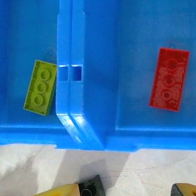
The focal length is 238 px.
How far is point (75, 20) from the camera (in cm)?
18.1
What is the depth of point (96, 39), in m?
0.207
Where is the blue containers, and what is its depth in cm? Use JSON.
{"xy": [173, 143], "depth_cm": 21.8}
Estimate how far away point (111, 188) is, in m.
0.285
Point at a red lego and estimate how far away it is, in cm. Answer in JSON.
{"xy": [169, 78], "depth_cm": 25.4}
